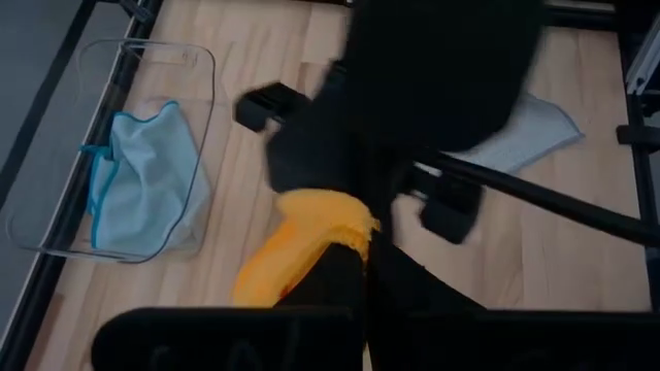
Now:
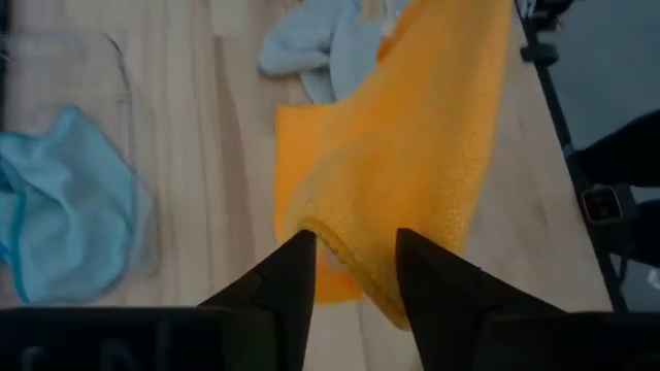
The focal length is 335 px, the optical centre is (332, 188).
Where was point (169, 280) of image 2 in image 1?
[203, 266]
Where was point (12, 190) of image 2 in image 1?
[112, 158]
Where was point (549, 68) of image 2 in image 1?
[650, 155]
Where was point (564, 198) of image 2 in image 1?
[634, 303]
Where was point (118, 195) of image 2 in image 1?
[184, 181]
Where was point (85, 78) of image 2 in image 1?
[190, 81]
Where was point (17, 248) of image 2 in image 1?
[100, 205]
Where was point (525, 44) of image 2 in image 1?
[625, 123]
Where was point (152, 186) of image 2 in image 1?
[213, 180]
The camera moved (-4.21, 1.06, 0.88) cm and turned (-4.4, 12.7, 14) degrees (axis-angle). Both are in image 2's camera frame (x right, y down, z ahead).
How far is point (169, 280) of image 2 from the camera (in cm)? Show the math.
Same point in image 1: (203, 266)
Lens distortion: small
Corrected for the turn = (203, 266) rotated by (4.4, -12.7, -14) degrees = (136, 288)
Shift in x = 136 - 169 = -33 px
Pixels from centre = 136 - 332 = -196 px
Depth = (focal length · move right - pixels from centre · move ahead) / shift = (335 · (-4.21) - (-196) · 0.88) / (-33) = (-1410.35 - (-172.48)) / (-33) = -1237.87 / (-33) = 37.5 cm
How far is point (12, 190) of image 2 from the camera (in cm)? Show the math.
Same point in image 1: (112, 158)
Lens distortion: small
Corrected for the turn = (112, 158) rotated by (4.4, -12.7, -14) degrees = (-20, 199)
Shift in x = -20 - 12 = -32 px
Pixels from centre = -20 - 332 = -352 px
Depth = (focal length · move right - pixels from centre · move ahead) / shift = (335 · (-4.21) - (-352) · 0.88) / (-32) = (-1410.35 - (-309.76)) / (-32) = -1100.59 / (-32) = 34.4 cm
